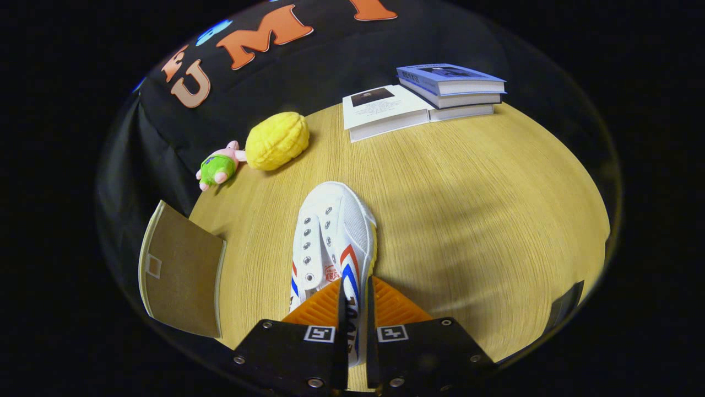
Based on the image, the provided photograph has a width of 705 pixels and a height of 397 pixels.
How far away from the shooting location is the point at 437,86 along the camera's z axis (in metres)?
0.221

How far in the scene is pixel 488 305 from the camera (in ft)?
0.364

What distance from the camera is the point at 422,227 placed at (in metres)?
0.190

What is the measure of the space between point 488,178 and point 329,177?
0.246m

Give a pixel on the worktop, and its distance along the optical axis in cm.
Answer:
(468,220), 17.3 cm

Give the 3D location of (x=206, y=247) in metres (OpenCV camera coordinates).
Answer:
(-0.295, 0.094, 0.249)

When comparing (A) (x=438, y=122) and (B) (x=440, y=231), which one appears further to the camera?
(A) (x=438, y=122)

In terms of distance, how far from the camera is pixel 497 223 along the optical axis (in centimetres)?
15.6

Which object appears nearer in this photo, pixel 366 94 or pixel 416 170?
pixel 416 170

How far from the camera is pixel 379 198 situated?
0.236 meters

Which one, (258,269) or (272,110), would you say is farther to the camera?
(272,110)

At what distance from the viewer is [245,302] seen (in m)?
0.205

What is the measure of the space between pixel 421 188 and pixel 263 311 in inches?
11.61

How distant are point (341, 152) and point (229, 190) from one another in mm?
382

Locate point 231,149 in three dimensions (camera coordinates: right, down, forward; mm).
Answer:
(-442, -224, 489)

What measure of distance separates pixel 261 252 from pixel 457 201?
0.980 feet

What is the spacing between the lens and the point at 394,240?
0.635ft

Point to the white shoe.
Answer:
(333,243)

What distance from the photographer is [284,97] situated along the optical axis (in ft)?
1.840
